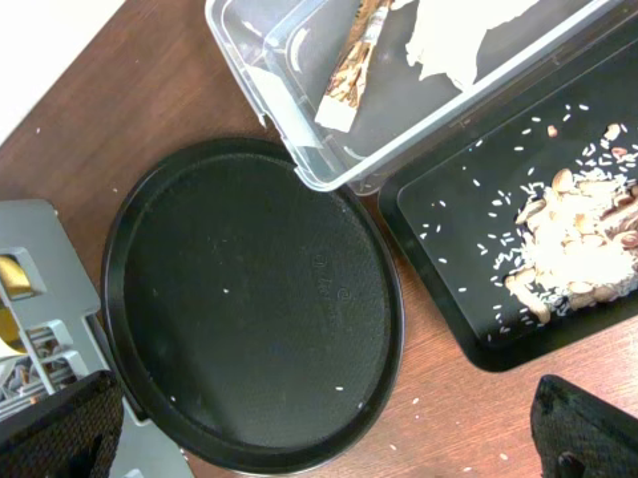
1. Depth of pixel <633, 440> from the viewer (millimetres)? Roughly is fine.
That's 65 mm.
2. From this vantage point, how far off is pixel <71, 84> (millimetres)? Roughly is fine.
535 mm from the camera.
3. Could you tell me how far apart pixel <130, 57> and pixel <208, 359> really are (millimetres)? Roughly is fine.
Close to 360 mm.
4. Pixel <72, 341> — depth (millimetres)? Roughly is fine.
Maybe 492 mm.
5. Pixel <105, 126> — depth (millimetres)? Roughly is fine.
522 mm from the camera.
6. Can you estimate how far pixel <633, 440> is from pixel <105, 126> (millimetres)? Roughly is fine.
Best guess: 575 mm.
